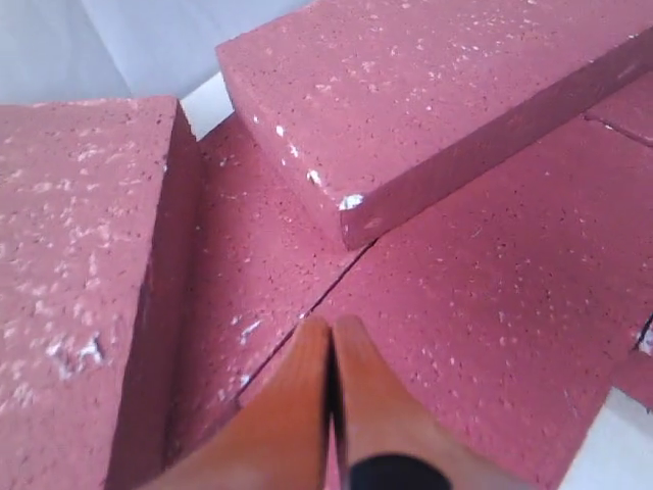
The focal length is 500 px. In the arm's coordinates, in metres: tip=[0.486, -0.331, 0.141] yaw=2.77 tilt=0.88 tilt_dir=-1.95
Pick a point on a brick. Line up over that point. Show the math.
Brick: at (100, 174)
Where the gripper would land: (326, 423)
Error right in the image ≈ -0.098 m
Error up in the image ≈ 0.094 m
Image right, in the arm's axes = (cos(yaw), sin(yaw)) = (cos(2.77), sin(2.77)) = (-0.932, 0.363)
Image up, in the arm's axes = (-sin(yaw), cos(yaw)) = (-0.363, -0.932)
Move = error right * image right + error up * image up = -0.098 * (-0.932, 0.363) + 0.094 * (-0.363, -0.932) = (0.057, -0.123) m
New position = tip + move = (0.486, -0.331) + (0.057, -0.123) = (0.543, -0.454) m
Length of the move = sqrt(0.057^2 + (-0.123)^2) = 0.136 m
Lined up to begin with (within 0.02 m)? 0.136 >= 0.02, so no
